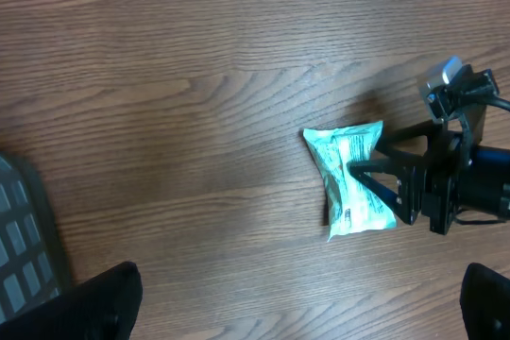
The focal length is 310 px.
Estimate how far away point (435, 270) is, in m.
0.398
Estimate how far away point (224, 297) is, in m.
0.361
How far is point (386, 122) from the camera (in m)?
0.358
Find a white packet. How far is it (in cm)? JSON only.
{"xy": [340, 146], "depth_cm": 33.6}
